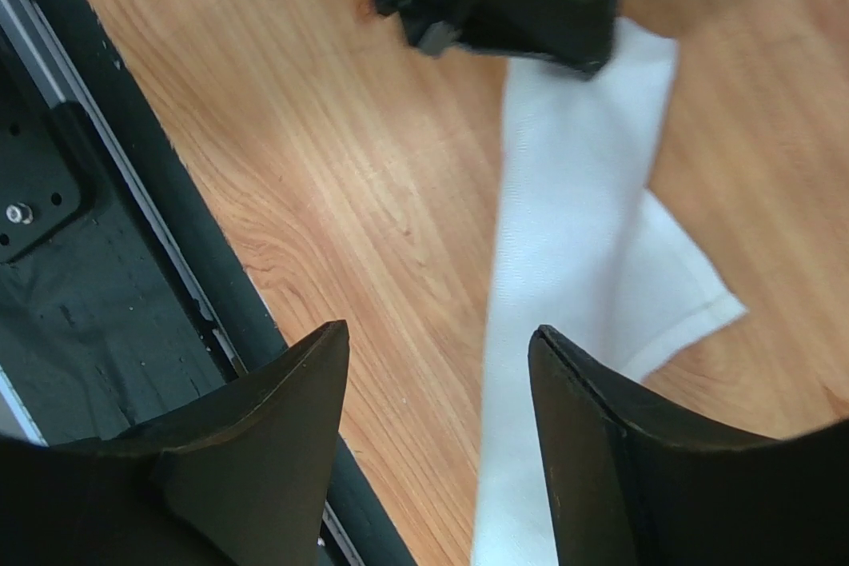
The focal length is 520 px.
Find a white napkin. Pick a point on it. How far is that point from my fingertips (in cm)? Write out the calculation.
Where the fingertips would meet: pixel (435, 336), depth ~ 14.9 cm
White napkin: pixel (606, 275), depth ~ 21.5 cm
Ahead = object depth - fingertip depth = 21.5 - 14.9 = 6.6 cm
Right of the fingertips ~ 7.1 cm
Down from the fingertips ~ -1.8 cm
Total distance = sqrt(ahead**2 + right**2 + down**2) = sqrt(6.6**2 + 7.1**2 + (-1.8)**2) = 9.9 cm
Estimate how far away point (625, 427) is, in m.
0.074
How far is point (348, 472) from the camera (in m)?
0.262
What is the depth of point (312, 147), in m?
0.236
